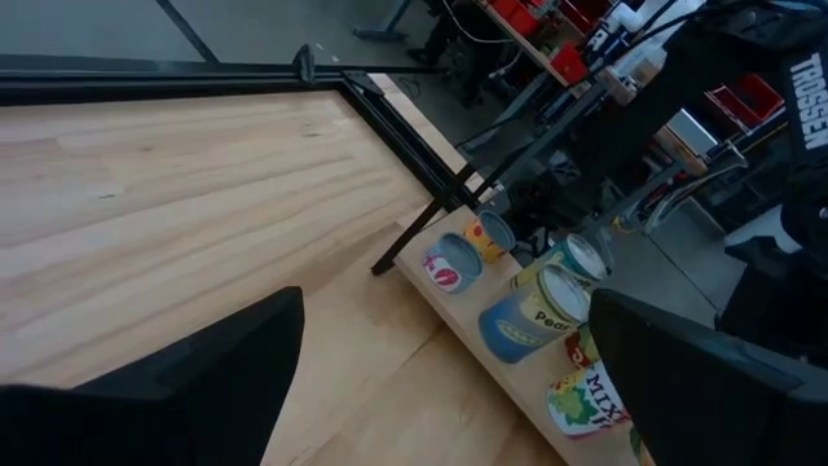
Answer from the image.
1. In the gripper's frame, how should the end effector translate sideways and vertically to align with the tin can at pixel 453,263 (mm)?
29 millimeters to the right, 129 millimeters down
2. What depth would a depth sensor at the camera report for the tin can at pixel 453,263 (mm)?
460 millimeters
